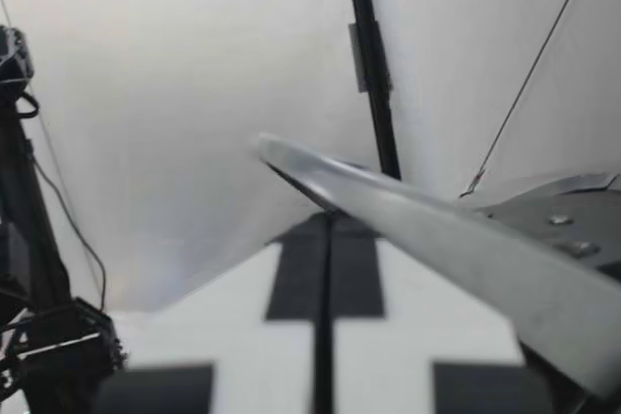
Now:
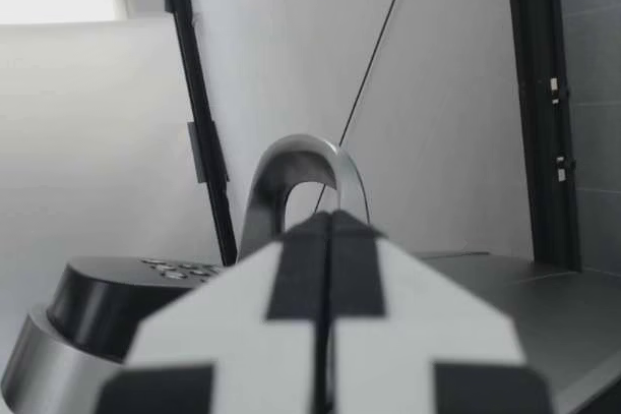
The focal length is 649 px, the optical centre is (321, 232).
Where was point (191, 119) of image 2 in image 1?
[353, 20]
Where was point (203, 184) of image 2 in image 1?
[365, 94]
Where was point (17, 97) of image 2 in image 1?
[170, 3]
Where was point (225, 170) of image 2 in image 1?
[388, 77]
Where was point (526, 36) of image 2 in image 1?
out of view
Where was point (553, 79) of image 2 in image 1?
out of view
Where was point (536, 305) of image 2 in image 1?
out of view
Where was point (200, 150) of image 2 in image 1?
[362, 55]
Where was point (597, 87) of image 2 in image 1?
out of view
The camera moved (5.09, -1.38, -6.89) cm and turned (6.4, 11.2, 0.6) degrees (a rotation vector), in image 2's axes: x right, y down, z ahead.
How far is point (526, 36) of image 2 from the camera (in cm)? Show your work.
Match in image 1: out of view, so can't triangulate
Estimated depth ≈ 37.2 cm
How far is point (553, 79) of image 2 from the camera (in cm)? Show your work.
Match in image 1: out of view, so can't triangulate
Estimated depth ≈ 36.7 cm
